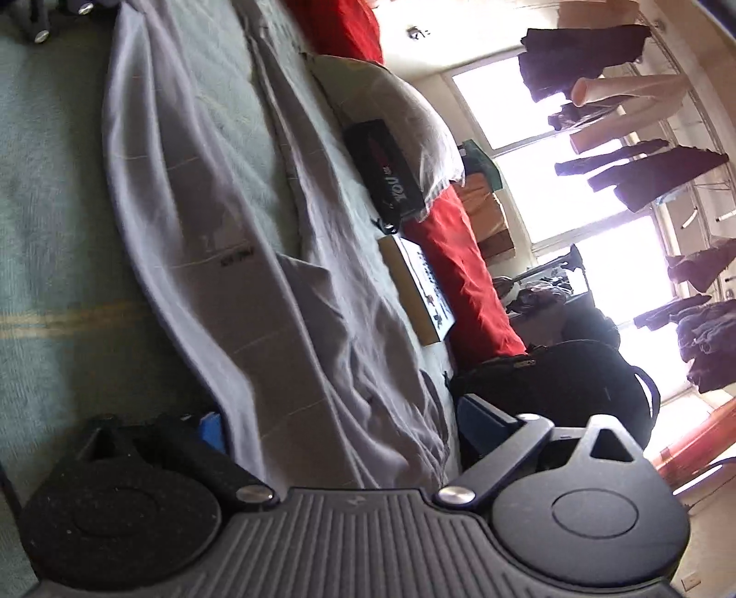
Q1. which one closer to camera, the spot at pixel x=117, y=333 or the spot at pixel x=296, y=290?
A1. the spot at pixel x=117, y=333

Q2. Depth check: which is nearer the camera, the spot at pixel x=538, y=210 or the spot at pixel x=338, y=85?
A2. the spot at pixel x=338, y=85

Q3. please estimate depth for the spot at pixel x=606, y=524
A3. 40 mm

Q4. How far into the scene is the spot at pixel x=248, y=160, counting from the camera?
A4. 224 mm

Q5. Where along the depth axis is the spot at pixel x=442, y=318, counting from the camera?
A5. 610 mm

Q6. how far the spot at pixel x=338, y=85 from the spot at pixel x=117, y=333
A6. 686 mm

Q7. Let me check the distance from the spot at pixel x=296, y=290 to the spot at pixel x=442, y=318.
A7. 464 mm

